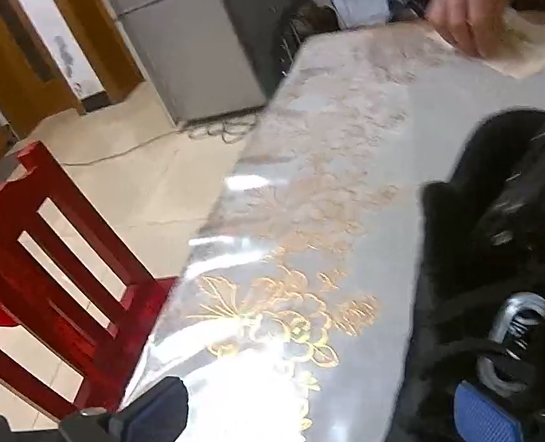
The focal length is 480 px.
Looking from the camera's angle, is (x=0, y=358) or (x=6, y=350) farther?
(x=6, y=350)

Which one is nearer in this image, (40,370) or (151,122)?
(40,370)

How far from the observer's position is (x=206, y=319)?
357 mm

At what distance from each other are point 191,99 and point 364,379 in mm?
2062

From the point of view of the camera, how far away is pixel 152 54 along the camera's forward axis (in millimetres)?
2028

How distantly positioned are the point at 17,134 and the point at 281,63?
9.428 feet

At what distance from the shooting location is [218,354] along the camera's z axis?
1.077 feet

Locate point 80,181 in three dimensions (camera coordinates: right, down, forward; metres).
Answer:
(-1.032, -0.227, 2.434)

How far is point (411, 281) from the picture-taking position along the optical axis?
1.027 feet

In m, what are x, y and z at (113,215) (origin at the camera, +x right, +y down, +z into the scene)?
(-0.701, -0.034, 2.038)

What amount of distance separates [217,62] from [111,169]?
2.655 ft

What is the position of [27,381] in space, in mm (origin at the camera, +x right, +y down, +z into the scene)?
(-392, 239, 655)

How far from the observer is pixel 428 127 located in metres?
0.429

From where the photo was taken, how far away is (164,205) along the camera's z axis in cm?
191.8

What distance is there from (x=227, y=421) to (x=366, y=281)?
133 millimetres

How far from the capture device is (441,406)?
0.170m

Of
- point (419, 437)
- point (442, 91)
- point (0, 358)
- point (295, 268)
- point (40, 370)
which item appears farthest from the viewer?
point (40, 370)

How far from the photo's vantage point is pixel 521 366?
0.152 meters

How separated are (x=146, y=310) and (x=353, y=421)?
705 millimetres

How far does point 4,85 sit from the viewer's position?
131.65 inches

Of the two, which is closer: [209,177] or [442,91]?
[442,91]

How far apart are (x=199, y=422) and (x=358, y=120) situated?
0.329 metres

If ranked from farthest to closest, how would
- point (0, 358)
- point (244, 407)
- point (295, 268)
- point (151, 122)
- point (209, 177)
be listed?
1. point (151, 122)
2. point (209, 177)
3. point (0, 358)
4. point (295, 268)
5. point (244, 407)
